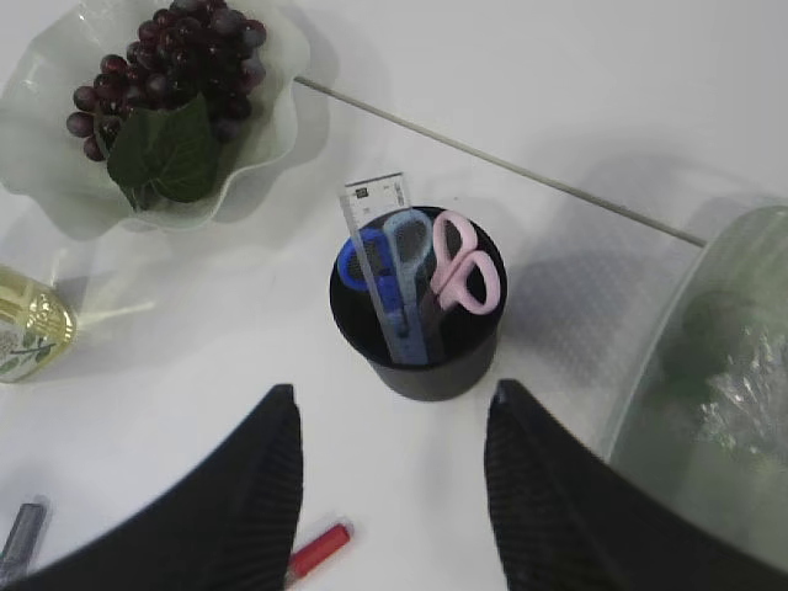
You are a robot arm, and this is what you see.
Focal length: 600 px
(1) Which of the bottle at pixel [37, 323] or the pen holder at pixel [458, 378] is nearest the gripper's fingertips?
Solution: pen holder
